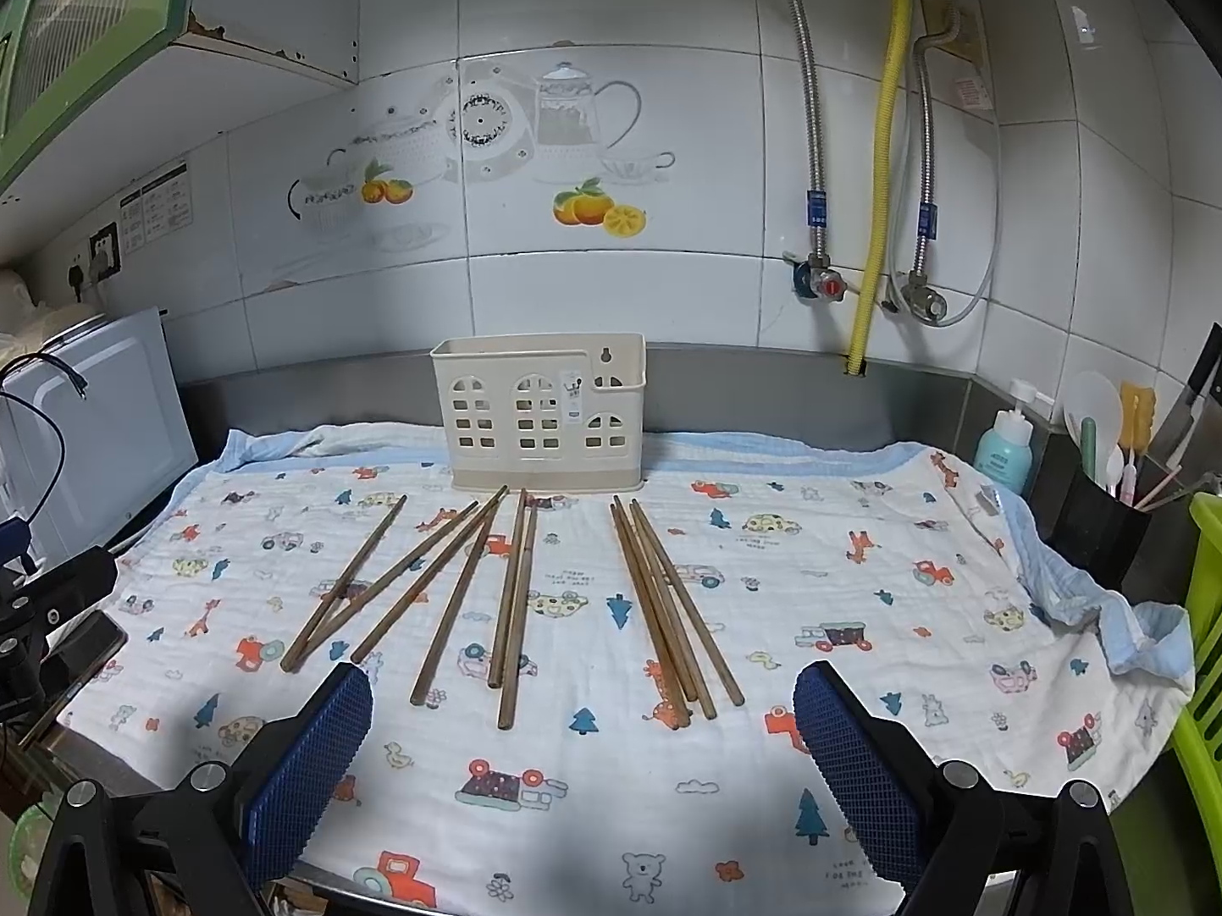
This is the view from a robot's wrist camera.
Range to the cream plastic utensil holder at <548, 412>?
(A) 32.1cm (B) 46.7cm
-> (B) 46.7cm
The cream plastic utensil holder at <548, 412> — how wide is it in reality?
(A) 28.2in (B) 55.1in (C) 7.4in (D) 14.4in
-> (C) 7.4in
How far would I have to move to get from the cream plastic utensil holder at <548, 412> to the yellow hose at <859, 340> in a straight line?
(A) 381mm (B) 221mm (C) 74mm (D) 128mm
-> (A) 381mm
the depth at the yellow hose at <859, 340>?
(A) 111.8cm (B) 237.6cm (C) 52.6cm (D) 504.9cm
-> (C) 52.6cm
